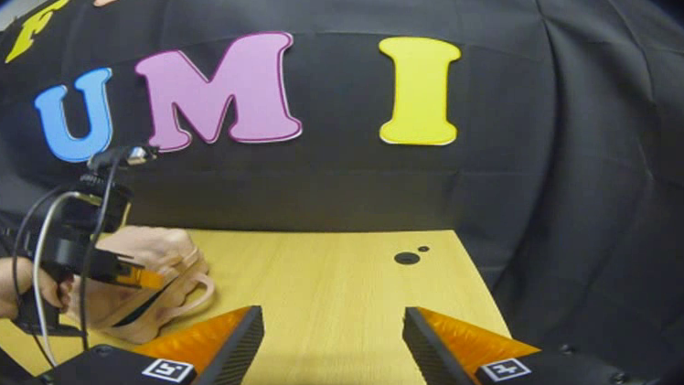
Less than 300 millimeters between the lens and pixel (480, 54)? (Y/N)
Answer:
N
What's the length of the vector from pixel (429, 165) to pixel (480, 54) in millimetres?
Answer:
330
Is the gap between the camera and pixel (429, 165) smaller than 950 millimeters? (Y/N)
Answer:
Y
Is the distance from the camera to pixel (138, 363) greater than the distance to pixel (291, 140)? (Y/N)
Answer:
N
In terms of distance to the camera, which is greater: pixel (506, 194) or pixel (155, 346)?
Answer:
pixel (506, 194)
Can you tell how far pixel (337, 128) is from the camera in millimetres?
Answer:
556
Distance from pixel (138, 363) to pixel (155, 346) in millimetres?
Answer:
23
